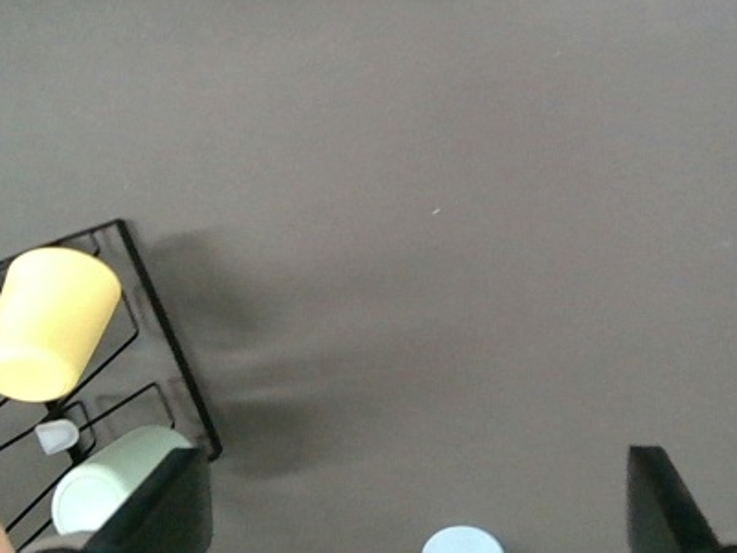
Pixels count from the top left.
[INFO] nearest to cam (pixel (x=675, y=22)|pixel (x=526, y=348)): pixel (x=675, y=22)
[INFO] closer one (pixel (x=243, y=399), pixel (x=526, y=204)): pixel (x=526, y=204)
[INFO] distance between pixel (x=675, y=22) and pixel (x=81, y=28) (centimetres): 46
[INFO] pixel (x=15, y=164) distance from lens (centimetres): 61
